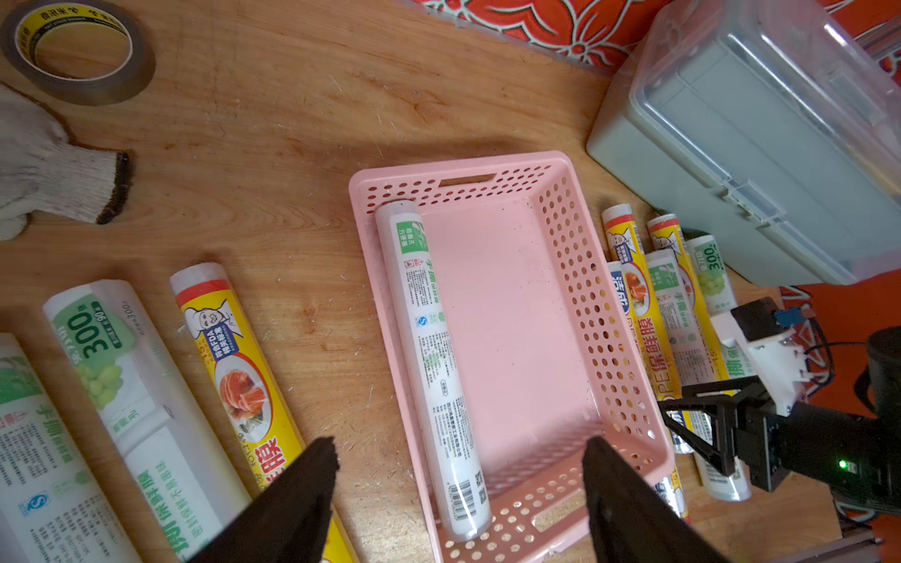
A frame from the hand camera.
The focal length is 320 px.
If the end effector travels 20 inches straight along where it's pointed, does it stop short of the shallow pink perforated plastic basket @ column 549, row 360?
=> no
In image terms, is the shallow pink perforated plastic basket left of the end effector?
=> no
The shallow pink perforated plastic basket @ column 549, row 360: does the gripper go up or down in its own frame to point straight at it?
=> down
